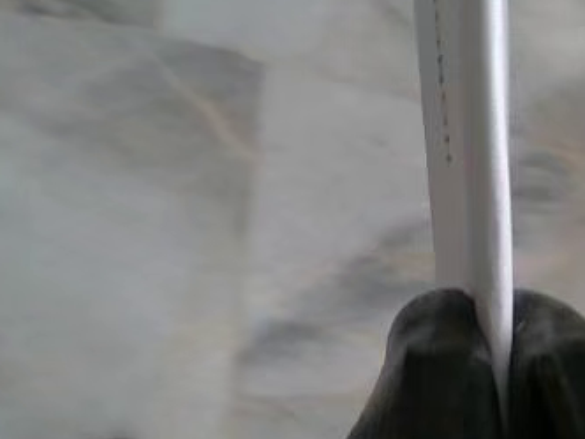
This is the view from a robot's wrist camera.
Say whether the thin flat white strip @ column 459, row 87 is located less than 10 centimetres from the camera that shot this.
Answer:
Yes.
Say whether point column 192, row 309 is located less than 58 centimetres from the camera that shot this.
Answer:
No.
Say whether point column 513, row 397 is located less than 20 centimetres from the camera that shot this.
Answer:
Yes.
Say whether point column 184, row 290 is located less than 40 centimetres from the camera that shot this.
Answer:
No.
